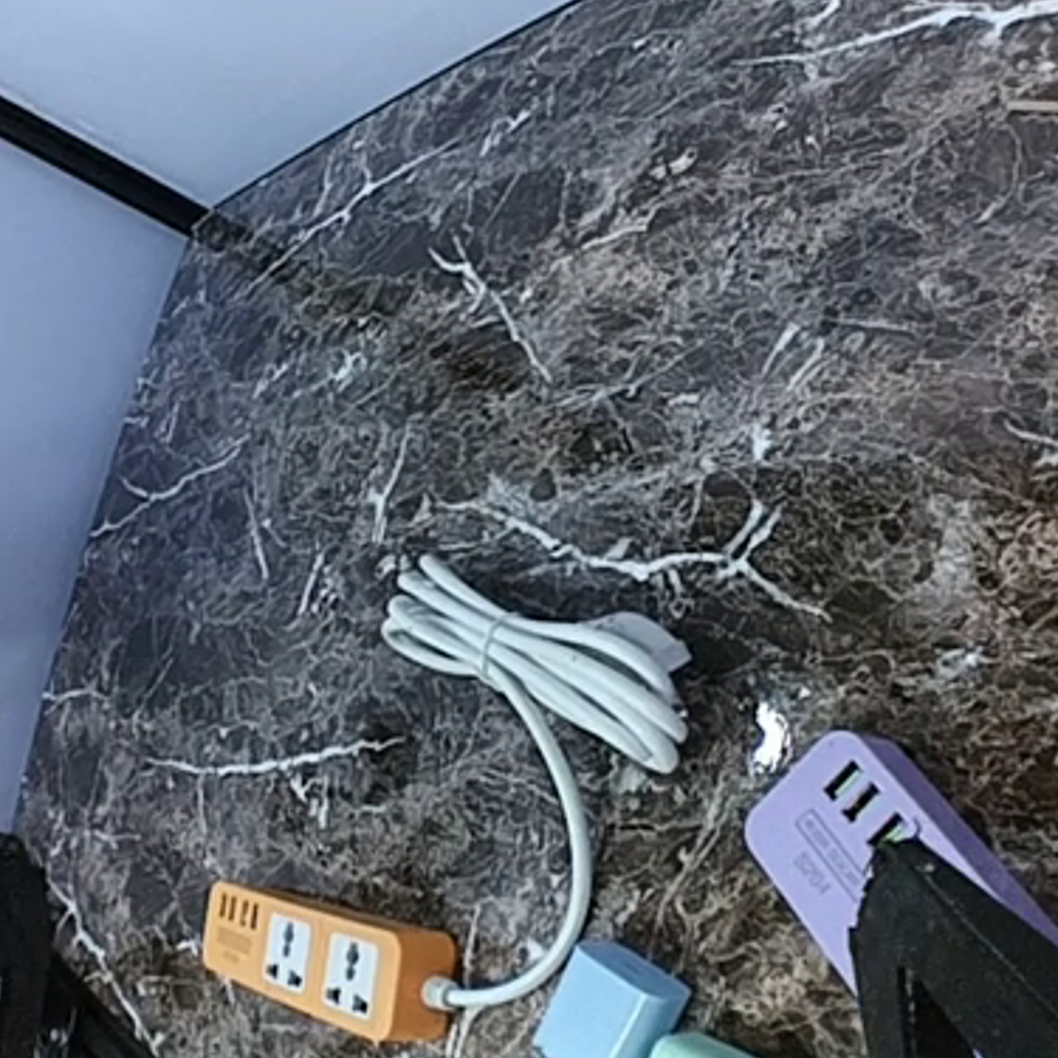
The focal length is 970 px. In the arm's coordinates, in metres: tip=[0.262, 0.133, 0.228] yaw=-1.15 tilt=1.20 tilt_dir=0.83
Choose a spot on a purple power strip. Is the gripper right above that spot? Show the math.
Purple power strip: pixel (853, 794)
Where the gripper would land: (1015, 894)
Offset right in the image ≈ -0.036 m
Offset up in the image ≈ 0.038 m
Image right, in the arm's axes = (cos(yaw), sin(yaw)) = (cos(-1.15), sin(-1.15)) = (0.408, -0.913)
Image up, in the arm's axes = (-sin(yaw), cos(yaw)) = (0.913, 0.408)
Move = offset right * image right + offset up * image up = -0.036 * (0.408, -0.913) + 0.038 * (0.913, 0.408) = (0.020, 0.048) m
Target = tip + move = (0.262, 0.133) + (0.020, 0.048) = (0.282, 0.181) m
Distance to move = sqrt(0.020^2 + 0.048^2) = 0.052 m
Lined up (within 0.02 m)? 0.052 >= 0.02, so no
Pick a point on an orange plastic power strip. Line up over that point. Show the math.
Orange plastic power strip: pixel (345, 966)
Where the gripper would land: (1015, 894)
Offset right in the image ≈ -0.269 m
Offset up in the image ≈ -0.002 m
Image right, in the arm's axes = (cos(yaw), sin(yaw)) = (cos(-1.15), sin(-1.15)) = (0.408, -0.913)
Image up, in the arm's axes = (-sin(yaw), cos(yaw)) = (0.913, 0.408)
Move = offset right * image right + offset up * image up = -0.269 * (0.408, -0.913) + (-0.002) * (0.913, 0.408) = (-0.112, 0.245) m
Target = tip + move = (0.262, 0.133) + (-0.112, 0.245) = (0.150, 0.378) m
Distance to move = sqrt((-0.112)^2 + 0.245^2) = 0.269 m
Lined up already (within 0.02 m)? 0.269 >= 0.02, so no
